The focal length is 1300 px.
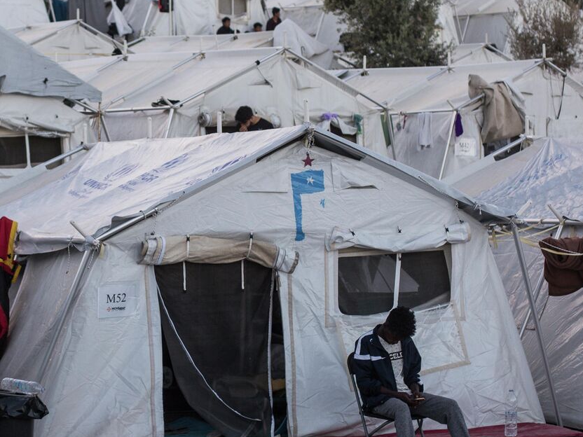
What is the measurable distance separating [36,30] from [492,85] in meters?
9.89

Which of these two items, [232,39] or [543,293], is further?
[232,39]

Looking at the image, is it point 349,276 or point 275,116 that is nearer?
point 349,276

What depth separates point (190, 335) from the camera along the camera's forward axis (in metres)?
9.92

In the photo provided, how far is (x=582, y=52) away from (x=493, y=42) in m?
3.50

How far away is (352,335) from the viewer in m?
10.3

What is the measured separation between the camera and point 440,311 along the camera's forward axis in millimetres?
10630

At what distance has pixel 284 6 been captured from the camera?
37653mm

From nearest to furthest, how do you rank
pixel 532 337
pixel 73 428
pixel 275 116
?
pixel 73 428
pixel 532 337
pixel 275 116

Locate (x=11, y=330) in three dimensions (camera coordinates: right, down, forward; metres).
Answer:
(-2.26, 0.91, 10.34)

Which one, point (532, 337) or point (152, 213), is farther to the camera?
point (532, 337)

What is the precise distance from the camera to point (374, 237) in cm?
1035

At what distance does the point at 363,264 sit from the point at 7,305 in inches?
113

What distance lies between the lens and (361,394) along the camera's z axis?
957 cm

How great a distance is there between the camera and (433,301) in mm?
10687

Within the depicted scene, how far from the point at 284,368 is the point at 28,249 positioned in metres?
2.23

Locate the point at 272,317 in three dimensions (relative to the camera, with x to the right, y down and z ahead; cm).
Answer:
(-15, 78, 1032)

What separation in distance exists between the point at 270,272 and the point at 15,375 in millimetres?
2156

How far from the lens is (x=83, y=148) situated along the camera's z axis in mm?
14092

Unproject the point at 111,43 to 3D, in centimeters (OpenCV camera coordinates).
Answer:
(-377, -368, 2709)

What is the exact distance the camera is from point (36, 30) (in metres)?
26.6

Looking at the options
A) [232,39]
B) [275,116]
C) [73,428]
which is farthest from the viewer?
[232,39]

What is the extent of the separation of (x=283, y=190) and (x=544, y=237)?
273 cm
